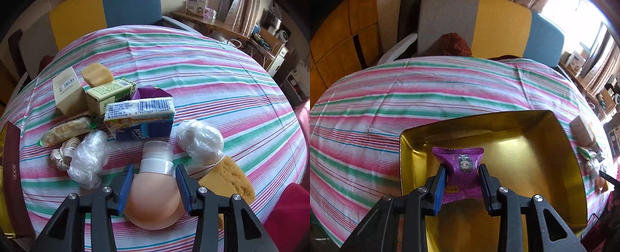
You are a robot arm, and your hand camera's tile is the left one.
Okay, point x=159, y=111 versus point x=226, y=53: which one's closer to the camera? -> point x=159, y=111
Tell me the distance from the viewpoint to point x=136, y=37. Answer in millimeters. Just the number. -> 257
The peach bottle near x=153, y=198 is how far from point x=136, y=37, in millimeters? Just the number. -> 384
What distance separates the peach bottle near x=153, y=198 from the camera, in millimeters? Just the number. -> 97
Is point x=130, y=88 further away from the camera than point x=228, y=91? -> No.
need distance point x=96, y=59 to point x=159, y=111
Answer in millimeters. Just the number. -> 266
